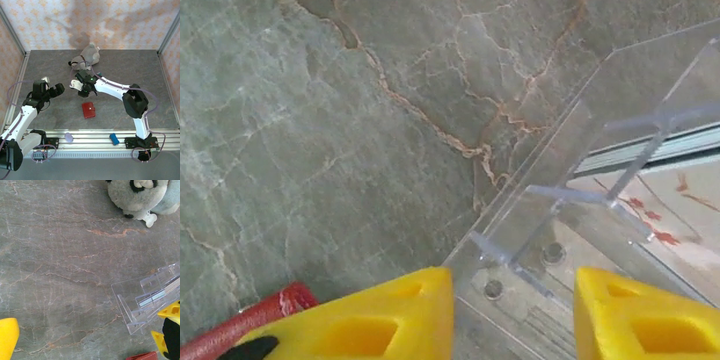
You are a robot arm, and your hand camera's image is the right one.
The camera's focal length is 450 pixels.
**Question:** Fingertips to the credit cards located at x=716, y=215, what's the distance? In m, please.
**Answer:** 0.043 m

